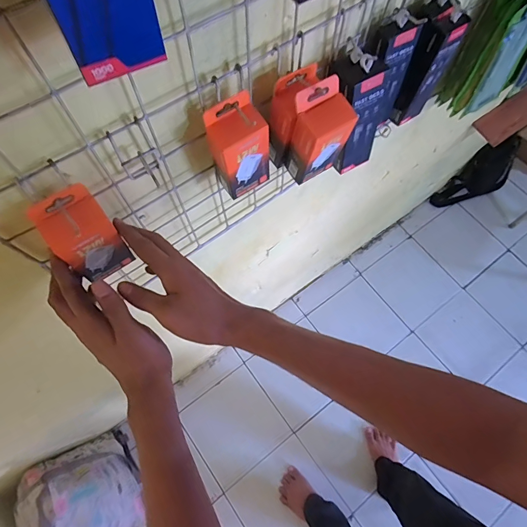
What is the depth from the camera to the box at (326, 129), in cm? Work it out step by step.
Edge pixels: (335, 75), (298, 184)
True span across the view ≈ 13.4 cm
Apparent span = √((335 − 298)² + (184 − 75)²) = 115 px
Focal length ≈ 370 px
Distance from the camera = focal length × true span / apparent span = 370 × 13.4 / 115 = 43.1 cm
